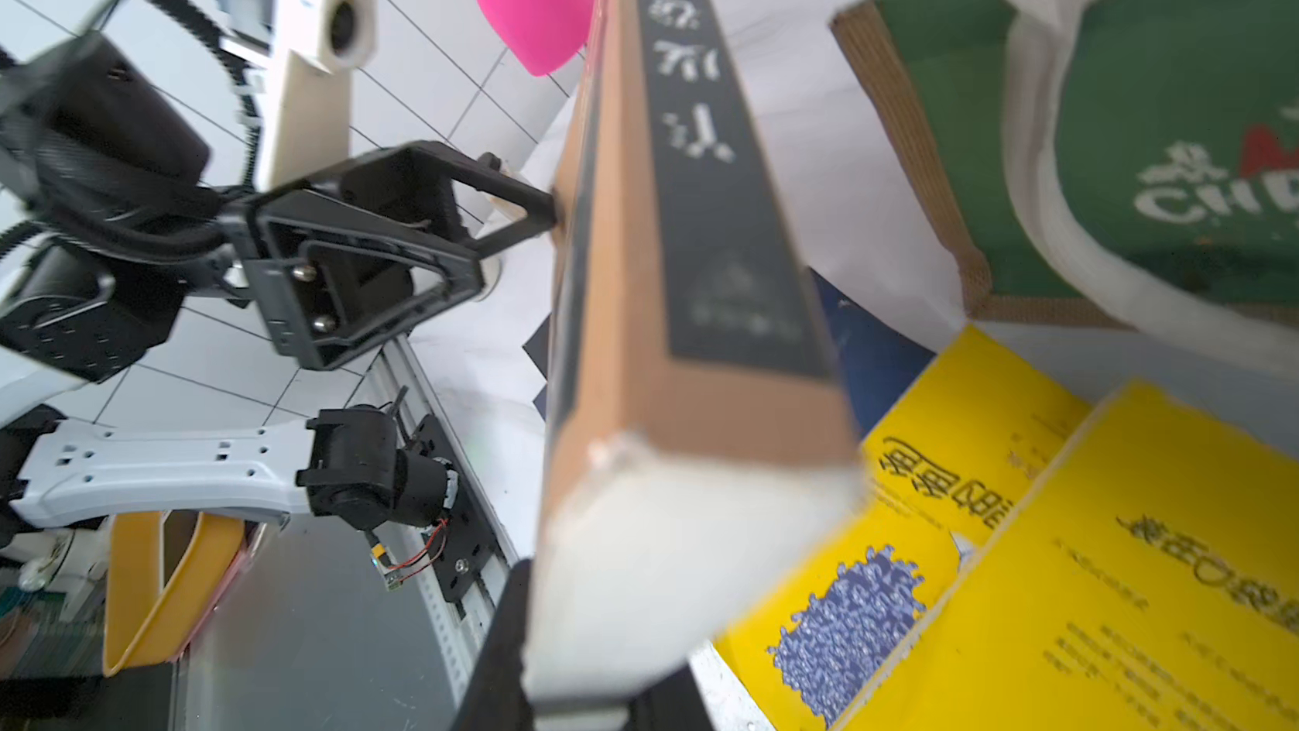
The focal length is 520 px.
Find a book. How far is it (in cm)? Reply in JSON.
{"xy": [970, 436], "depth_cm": 25.4}
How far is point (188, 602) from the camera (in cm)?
73.3
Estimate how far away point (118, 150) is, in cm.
21.9
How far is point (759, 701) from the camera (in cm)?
26.5
